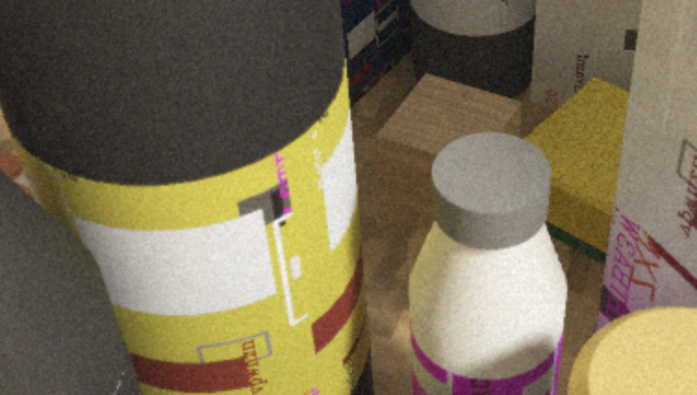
Farther one, point x=525, y=242 or point x=380, y=97?
Answer:
point x=380, y=97
Out of point x=481, y=2 and point x=123, y=242, which is closer in?
Answer:
point x=123, y=242
Any idea how far point x=71, y=223 is from point x=681, y=221?
Answer:
15.7 cm
Compute the depth of point x=681, y=221 in camera coordinates.
Answer:
28.9 cm
How much distance separates the camera from point x=71, y=223?
Answer:
28.4 cm
